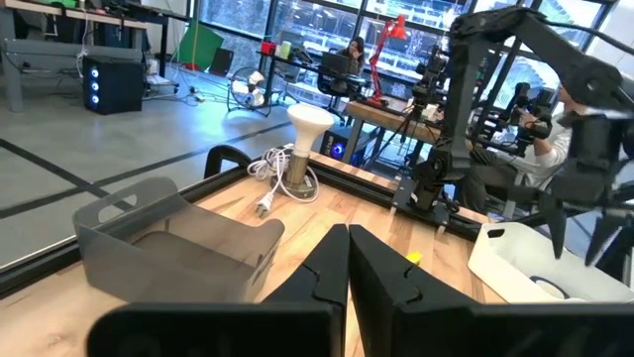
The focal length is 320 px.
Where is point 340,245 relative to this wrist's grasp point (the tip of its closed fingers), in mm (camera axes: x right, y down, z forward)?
(-4, -2, -23)

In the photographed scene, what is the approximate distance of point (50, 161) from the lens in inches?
84.14

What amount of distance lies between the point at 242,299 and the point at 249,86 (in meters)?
4.413

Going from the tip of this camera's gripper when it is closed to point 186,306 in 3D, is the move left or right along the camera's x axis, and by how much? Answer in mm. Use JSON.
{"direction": "left", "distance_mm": 25}

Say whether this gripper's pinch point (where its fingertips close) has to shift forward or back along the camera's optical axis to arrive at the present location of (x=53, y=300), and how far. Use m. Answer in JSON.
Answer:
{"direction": "forward", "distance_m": 0.207}

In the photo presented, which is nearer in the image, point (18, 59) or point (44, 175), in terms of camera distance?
point (44, 175)

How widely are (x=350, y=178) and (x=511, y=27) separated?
43.7cm

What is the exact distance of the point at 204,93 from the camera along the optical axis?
4.571 m

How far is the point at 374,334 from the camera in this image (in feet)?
0.244

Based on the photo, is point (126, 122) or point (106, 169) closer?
point (106, 169)

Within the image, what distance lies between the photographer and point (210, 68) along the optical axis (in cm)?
482.9

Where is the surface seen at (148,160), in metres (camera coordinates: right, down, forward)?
(-1.346, -0.169, 2.513)

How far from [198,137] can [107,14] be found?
5.082 feet

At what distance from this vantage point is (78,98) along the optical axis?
10.958 feet

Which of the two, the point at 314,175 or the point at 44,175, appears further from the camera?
the point at 44,175

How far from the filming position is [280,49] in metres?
4.413

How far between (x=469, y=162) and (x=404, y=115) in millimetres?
1431

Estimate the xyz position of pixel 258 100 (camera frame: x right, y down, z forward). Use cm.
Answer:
(-85.2, -113.0, 448.2)

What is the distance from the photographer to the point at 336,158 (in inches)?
107.84

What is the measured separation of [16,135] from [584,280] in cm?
327.2

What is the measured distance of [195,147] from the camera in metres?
2.977

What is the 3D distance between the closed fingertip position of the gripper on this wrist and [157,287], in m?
0.279

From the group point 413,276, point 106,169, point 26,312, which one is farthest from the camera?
point 106,169

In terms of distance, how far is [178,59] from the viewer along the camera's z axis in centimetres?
469.5

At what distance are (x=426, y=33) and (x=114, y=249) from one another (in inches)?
174.00

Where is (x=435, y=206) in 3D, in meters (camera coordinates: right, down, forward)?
(0.262, 0.057, 0.722)

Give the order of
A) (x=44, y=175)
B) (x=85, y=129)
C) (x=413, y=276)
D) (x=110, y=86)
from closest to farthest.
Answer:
(x=413, y=276) < (x=44, y=175) < (x=85, y=129) < (x=110, y=86)
